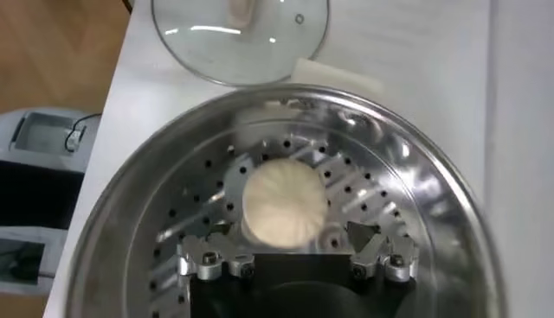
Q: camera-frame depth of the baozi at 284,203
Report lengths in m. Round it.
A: It's 0.22 m away.
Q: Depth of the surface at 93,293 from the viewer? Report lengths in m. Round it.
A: That's 0.20 m.
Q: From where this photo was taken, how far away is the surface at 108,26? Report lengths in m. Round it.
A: About 1.21 m from the camera.
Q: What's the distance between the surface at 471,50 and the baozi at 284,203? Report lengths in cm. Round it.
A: roughly 48 cm
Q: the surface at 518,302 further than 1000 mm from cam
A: Nope.
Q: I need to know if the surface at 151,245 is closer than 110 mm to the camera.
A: Nope.
